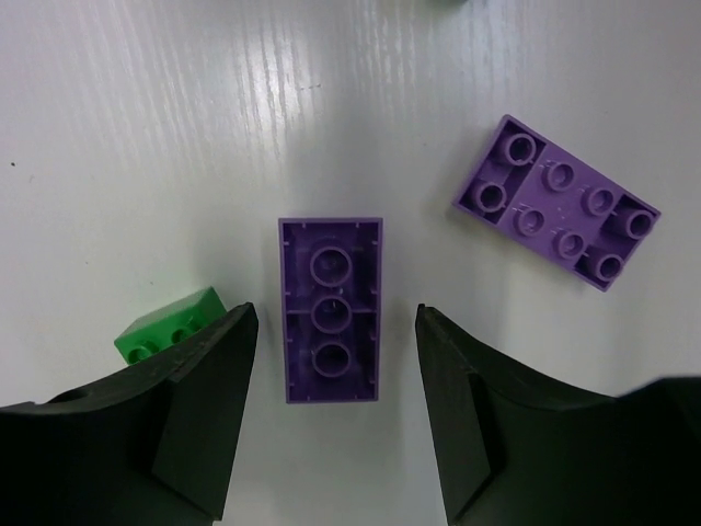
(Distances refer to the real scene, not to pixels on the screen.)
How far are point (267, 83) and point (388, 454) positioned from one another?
0.490ft

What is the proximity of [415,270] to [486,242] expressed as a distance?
0.091 ft

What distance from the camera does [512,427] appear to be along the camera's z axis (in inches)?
2.54

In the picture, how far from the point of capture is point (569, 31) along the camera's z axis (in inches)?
5.45

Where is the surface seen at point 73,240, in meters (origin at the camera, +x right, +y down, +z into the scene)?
(-0.098, -0.008, 0.148)

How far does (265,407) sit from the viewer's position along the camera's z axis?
0.170 metres

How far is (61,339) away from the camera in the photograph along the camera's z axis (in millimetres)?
158

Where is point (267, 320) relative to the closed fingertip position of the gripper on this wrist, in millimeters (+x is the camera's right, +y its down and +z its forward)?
(-26, 3, 11)

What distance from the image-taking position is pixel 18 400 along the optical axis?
0.163 m

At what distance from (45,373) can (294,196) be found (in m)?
0.117

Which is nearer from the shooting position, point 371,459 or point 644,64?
point 644,64

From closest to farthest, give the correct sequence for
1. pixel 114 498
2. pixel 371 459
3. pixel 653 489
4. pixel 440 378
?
pixel 653 489
pixel 114 498
pixel 440 378
pixel 371 459

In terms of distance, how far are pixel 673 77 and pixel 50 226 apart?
8.59 inches

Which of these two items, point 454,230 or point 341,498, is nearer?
point 454,230

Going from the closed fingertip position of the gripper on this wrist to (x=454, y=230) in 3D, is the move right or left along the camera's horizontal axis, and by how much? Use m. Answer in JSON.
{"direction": "right", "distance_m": 0.042}

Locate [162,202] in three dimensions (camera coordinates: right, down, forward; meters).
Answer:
(-0.066, -0.021, 0.146)

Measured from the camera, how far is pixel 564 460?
0.171ft

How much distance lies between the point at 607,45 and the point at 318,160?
103mm

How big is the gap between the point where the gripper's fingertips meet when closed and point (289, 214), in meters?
0.039

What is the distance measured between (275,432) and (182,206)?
0.095 metres

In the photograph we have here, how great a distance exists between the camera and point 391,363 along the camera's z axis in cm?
16.7

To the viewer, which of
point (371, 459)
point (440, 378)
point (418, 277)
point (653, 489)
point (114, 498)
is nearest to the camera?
point (653, 489)

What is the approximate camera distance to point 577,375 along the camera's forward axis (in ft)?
0.567

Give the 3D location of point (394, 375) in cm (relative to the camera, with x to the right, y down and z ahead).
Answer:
(1.6, 4.4, 16.9)

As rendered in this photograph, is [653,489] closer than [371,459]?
Yes

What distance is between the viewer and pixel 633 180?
0.500 ft

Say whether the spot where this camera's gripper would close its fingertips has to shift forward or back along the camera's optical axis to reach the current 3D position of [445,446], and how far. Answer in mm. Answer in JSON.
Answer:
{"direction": "back", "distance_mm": 39}
